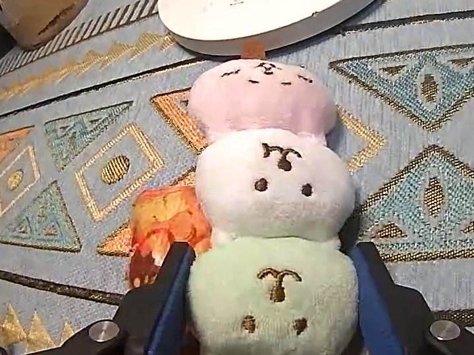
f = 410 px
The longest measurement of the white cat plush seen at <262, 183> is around 2.0 inches.
